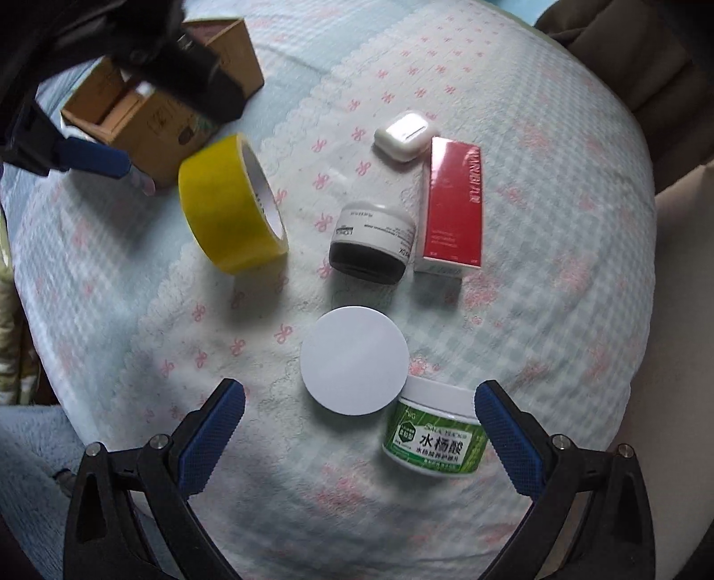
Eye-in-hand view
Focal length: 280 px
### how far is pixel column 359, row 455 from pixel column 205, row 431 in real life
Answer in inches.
Roughly 5.7in.

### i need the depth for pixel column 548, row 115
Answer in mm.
Roughly 216mm.

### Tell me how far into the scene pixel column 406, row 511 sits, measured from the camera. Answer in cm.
Roughly 18.3cm.

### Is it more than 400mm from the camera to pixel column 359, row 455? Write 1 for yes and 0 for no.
0

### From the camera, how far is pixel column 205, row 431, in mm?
Roughly 75mm.

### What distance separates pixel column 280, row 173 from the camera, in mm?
Roughly 215mm.

